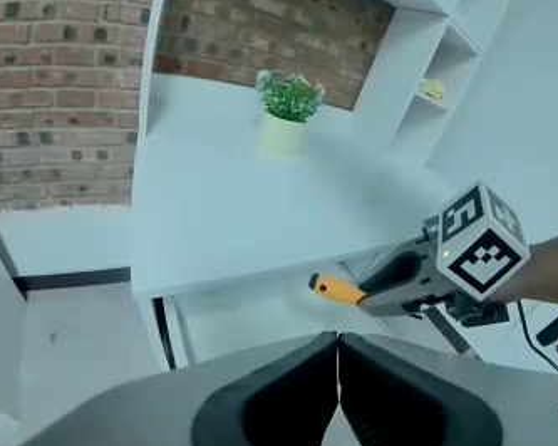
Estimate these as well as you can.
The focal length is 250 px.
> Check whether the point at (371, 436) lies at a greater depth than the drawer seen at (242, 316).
No.
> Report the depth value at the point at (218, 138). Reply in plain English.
The depth of the point at (218, 138) is 56.8 centimetres.
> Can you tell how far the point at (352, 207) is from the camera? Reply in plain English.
The range from the camera to the point at (352, 207) is 49.3 centimetres.
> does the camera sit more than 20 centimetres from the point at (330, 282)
Yes.
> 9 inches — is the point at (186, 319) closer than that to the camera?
No.
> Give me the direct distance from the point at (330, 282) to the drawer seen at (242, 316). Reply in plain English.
The Euclidean distance from the point at (330, 282) to the drawer seen at (242, 316) measures 24.5 centimetres.
